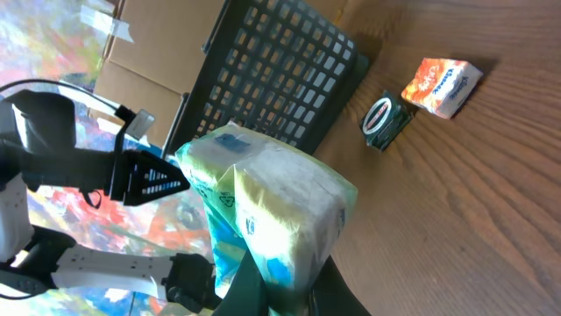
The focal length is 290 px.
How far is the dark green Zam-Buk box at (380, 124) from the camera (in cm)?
36.0
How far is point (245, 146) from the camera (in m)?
0.098
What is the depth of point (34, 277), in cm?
47.7
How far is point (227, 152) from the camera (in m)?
0.095
